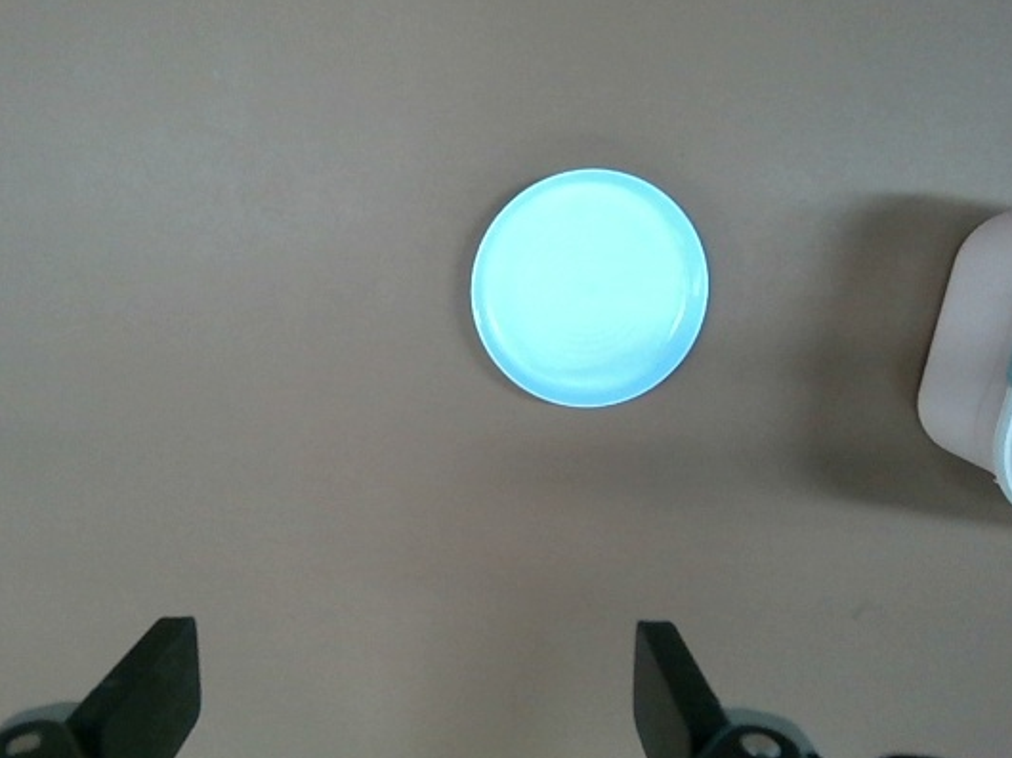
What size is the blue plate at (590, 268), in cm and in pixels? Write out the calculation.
Physical span ≈ 18.5 cm
Edges: (590, 168), (590, 405)
Apparent span = 405 - 168 = 237 px
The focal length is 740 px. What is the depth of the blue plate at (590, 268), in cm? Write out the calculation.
Distance = focal length · physical span / apparent span = 740 · 18.5 / 237 = 57.8 cm
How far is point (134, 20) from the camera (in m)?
0.563
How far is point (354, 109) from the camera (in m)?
0.574
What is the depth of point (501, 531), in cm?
63.2
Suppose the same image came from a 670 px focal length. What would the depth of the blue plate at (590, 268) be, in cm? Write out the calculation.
Distance = focal length · physical span / apparent span = 670 · 18.5 / 237 = 52.3 cm
